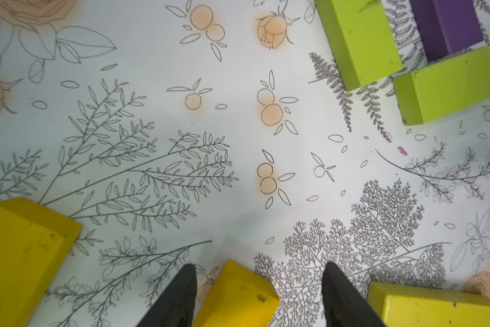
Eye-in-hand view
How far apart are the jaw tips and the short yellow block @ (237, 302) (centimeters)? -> 2.8
